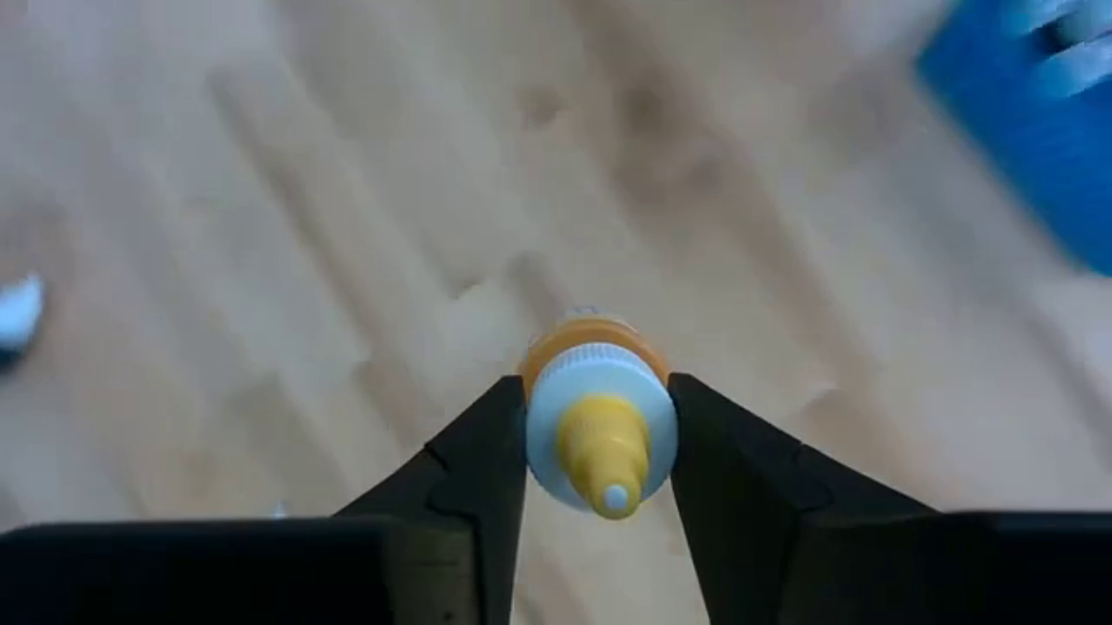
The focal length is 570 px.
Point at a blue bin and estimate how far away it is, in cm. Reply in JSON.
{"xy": [1045, 136], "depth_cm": 23.5}
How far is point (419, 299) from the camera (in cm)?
26.2
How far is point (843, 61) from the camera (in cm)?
26.0
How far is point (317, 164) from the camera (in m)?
0.27
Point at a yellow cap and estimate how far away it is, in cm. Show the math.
Position in the image: (603, 431)
Edges: (602, 394), (602, 514)
Apparent span = 514 - 394 = 120 px
Actual span ≈ 2.0 cm
Distance = focal length · actual span / apparent span = 570 · 2.0 / 120 = 9.5 cm
